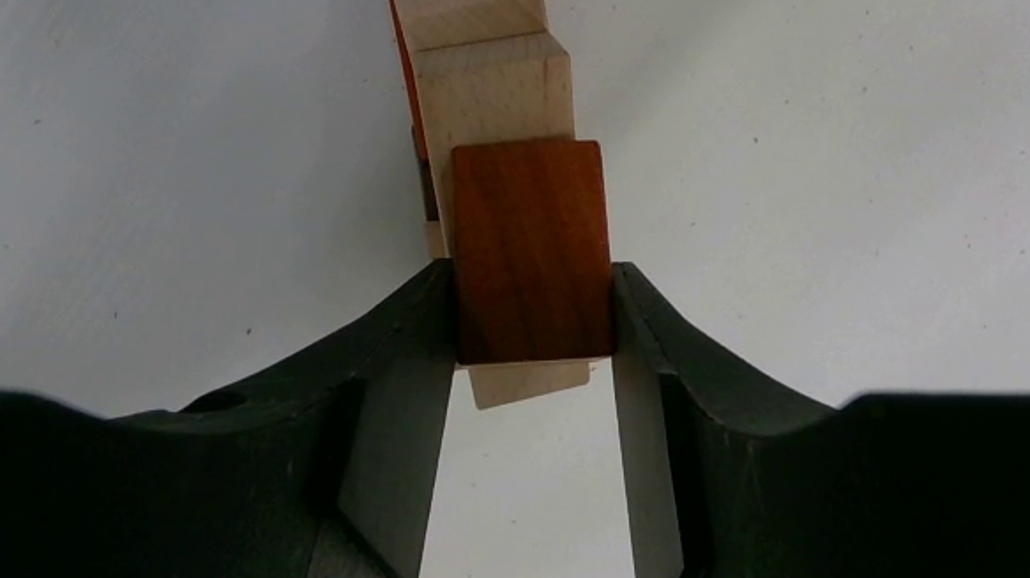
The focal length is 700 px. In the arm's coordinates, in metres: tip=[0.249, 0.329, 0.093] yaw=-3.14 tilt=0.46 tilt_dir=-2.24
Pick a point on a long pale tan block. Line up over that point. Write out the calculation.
Long pale tan block: at (486, 0)
Spot straight below the gripper: (532, 275)
Offset right in the image ~ -0.003 m
Offset up in the image ~ 0.053 m
Image right, in the arm's axes = (cos(yaw), sin(yaw)) = (cos(-3.14), sin(-3.14)) = (-1.000, -0.002)
Image up, in the arm's axes = (-sin(yaw), cos(yaw)) = (0.002, -1.000)
Move = offset right * image right + offset up * image up = -0.003 * (-1.000, -0.002) + 0.053 * (0.002, -1.000) = (0.003, -0.053) m
Target = tip + move = (0.249, 0.329) + (0.003, -0.053) = (0.252, 0.276) m
Distance to move = sqrt(0.003**2 + (-0.053)**2) = 0.053 m
Already lined up (within 0.02 m)? 0.053 >= 0.02, so no
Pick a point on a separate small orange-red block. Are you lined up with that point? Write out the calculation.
Separate small orange-red block: at (530, 200)
Spot straight below the gripper: (532, 275)
Offset right in the image ~ -0.001 m
Offset up in the image ~ 0.021 m
Image right, in the arm's axes = (cos(yaw), sin(yaw)) = (cos(-3.14), sin(-3.14)) = (-1.000, -0.002)
Image up, in the arm's axes = (-sin(yaw), cos(yaw)) = (0.002, -1.000)
Move = offset right * image right + offset up * image up = -0.001 * (-1.000, -0.002) + 0.021 * (0.002, -1.000) = (0.001, -0.021) m
Target = tip + move = (0.249, 0.329) + (0.001, -0.021) = (0.250, 0.308) m
Distance to move = sqrt(0.001**2 + (-0.021)**2) = 0.021 m
Lined up (within 0.02 m)? 0.021 >= 0.02, so no
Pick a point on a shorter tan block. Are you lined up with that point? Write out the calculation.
Shorter tan block: at (499, 384)
Spot straight below the gripper: (532, 275)
Offset right in the image ~ -0.008 m
Offset up in the image ~ -0.035 m
Image right, in the arm's axes = (cos(yaw), sin(yaw)) = (cos(-3.14), sin(-3.14)) = (-1.000, -0.002)
Image up, in the arm's axes = (-sin(yaw), cos(yaw)) = (0.002, -1.000)
Move = offset right * image right + offset up * image up = -0.008 * (-1.000, -0.002) + (-0.035) * (0.002, -1.000) = (0.008, 0.035) m
Target = tip + move = (0.249, 0.329) + (0.008, 0.035) = (0.257, 0.364) m
Distance to move = sqrt(0.008**2 + 0.035**2) = 0.036 m
Lined up (within 0.02 m)? 0.036 >= 0.02, so no
